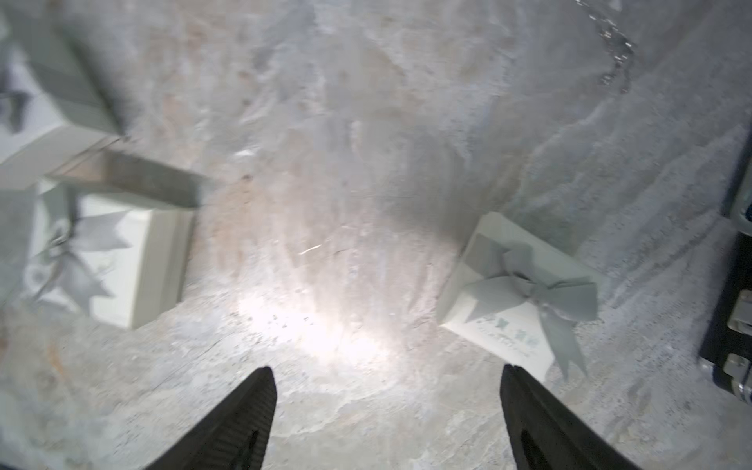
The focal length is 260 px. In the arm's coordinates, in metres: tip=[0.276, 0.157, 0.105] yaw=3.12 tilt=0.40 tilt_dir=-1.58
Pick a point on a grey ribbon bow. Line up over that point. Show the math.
Grey ribbon bow: pixel (87, 240)
Spot straight below the gripper: (384, 294)
Offset right in the image ≈ -0.181 m
Offset up in the image ≈ 0.040 m
Image right, in the arm's axes = (cos(yaw), sin(yaw)) = (cos(3.12), sin(3.12)) = (-1.000, 0.022)
Image up, in the arm's axes = (-sin(yaw), cos(yaw)) = (-0.022, -1.000)
Move = offset right × image right + offset up × image up = -0.181 × (-1.000, 0.022) + 0.040 × (-0.022, -1.000) = (0.180, -0.044) m
Target = tip + move = (0.276, 0.157) + (0.180, -0.044) = (0.456, 0.113) m
Distance to move = √(0.180² + (-0.044)²) = 0.185 m
Lined up before moving (within 0.02 m)? 0.185 ≥ 0.02, so no
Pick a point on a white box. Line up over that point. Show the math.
White box: pixel (139, 271)
Spot straight below the gripper: (384, 294)
Offset right in the image ≈ -0.153 m
Offset up in the image ≈ 0.022 m
Image right, in the arm's axes = (cos(yaw), sin(yaw)) = (cos(3.12), sin(3.12)) = (-1.000, 0.022)
Image up, in the arm's axes = (-sin(yaw), cos(yaw)) = (-0.022, -1.000)
Move = offset right × image right + offset up × image up = -0.153 × (-1.000, 0.022) + 0.022 × (-0.022, -1.000) = (0.153, -0.025) m
Target = tip + move = (0.276, 0.157) + (0.153, -0.025) = (0.429, 0.132) m
Distance to move = √(0.153² + (-0.025)²) = 0.155 m
Lined up before moving (within 0.02 m)? 0.155 ≥ 0.02, so no
